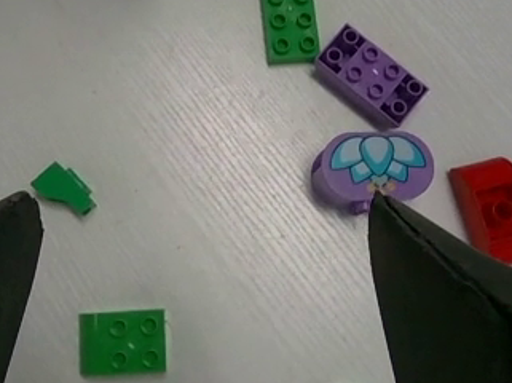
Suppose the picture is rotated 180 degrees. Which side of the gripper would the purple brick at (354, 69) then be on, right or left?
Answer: left
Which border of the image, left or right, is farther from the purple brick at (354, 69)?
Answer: left
